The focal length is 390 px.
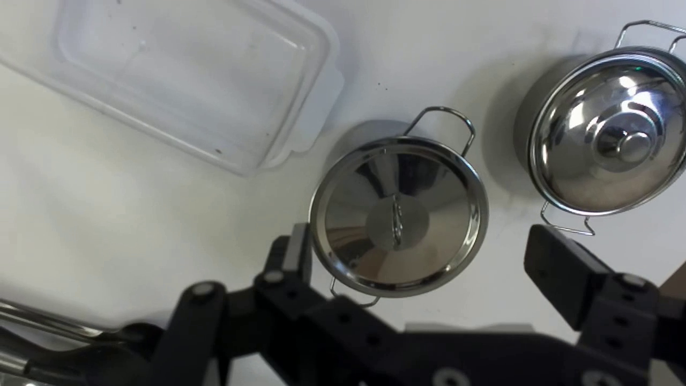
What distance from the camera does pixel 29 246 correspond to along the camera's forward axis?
1.010 feet

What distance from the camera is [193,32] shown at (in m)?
0.252

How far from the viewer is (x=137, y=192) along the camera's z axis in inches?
11.44

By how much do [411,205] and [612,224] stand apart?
18.3cm

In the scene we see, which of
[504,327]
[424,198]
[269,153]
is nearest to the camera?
[424,198]

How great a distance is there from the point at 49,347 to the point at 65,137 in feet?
0.578

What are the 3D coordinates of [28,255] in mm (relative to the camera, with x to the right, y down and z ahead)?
(-249, 48, 310)

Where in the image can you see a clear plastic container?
(215, 80)

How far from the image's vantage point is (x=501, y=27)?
250 mm

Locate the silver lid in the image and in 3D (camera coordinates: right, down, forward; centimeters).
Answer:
[434,241], at (4.9, 2.6, 21.4)

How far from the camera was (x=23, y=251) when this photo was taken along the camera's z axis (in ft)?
1.015

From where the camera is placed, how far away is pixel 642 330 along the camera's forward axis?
3.49 inches

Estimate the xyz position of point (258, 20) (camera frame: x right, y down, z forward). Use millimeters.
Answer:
(-54, -110, 249)

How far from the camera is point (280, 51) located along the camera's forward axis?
25.4 centimetres

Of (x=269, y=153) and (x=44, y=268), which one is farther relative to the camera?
(x=44, y=268)

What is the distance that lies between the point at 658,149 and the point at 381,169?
0.538 feet

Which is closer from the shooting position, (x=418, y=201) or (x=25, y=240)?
(x=418, y=201)

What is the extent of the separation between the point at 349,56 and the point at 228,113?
0.091 m

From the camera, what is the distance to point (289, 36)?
25.1 cm
